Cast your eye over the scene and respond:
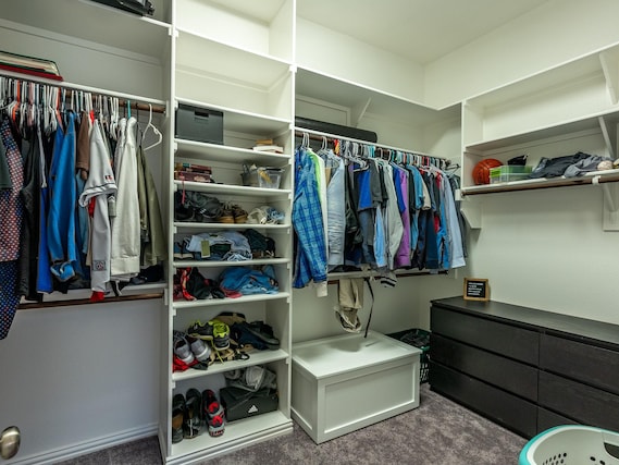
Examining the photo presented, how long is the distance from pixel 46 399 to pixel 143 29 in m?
1.98

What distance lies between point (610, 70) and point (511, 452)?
227 cm

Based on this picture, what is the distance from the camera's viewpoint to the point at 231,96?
216cm

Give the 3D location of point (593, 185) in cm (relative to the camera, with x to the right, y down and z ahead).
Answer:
(178, -29, 203)

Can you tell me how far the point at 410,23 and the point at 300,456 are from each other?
3078 mm

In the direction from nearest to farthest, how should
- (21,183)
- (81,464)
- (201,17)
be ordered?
(21,183)
(81,464)
(201,17)

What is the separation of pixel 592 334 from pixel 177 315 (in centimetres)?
237

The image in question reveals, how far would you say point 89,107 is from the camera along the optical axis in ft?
5.06

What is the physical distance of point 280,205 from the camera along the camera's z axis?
2.09m

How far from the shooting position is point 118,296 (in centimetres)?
168

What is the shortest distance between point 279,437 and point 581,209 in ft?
7.90

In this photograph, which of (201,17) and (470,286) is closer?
(201,17)

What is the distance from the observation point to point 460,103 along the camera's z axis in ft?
8.38

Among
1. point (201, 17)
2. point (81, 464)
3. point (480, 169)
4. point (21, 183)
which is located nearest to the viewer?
point (21, 183)

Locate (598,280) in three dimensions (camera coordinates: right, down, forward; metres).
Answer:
(1.83, 0.30, 2.04)

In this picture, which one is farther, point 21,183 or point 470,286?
point 470,286

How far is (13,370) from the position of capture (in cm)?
159

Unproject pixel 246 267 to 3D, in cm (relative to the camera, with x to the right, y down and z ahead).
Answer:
(-41, 23, 208)

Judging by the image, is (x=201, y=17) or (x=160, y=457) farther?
(x=201, y=17)

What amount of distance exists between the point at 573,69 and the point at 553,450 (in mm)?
2141

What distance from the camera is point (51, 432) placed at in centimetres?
167

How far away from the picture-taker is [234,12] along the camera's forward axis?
7.06 ft

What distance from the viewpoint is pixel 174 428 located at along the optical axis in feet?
5.65
